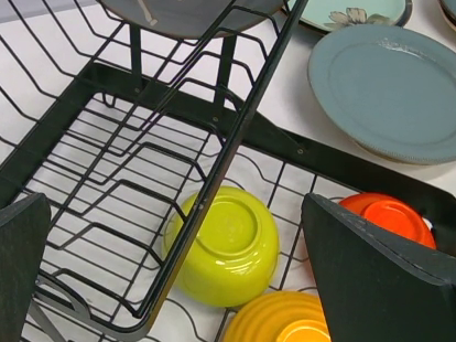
Question: Cropping away the half of the image with the part of the rack @ [101, 114], which half would be kept, left or right?
Answer: right

Question: If the frame stays fixed, which way must the picture move to put the rack @ [101, 114] in the centre, left or right?
Answer: right

